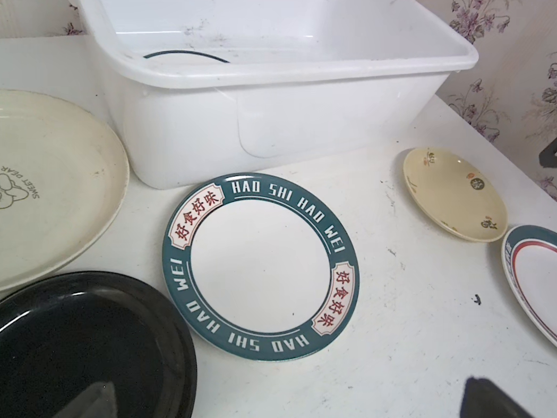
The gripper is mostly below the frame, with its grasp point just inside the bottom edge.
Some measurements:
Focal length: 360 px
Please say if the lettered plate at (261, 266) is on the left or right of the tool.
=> left
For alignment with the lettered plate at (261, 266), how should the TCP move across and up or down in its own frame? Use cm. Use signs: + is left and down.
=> [2.4, 11.4]
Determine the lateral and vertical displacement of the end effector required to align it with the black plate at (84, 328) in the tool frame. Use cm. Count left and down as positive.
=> [14.3, 10.2]
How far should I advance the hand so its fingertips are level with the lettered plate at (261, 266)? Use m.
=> 0.208
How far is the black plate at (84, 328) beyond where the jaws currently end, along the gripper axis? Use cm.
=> 12.6
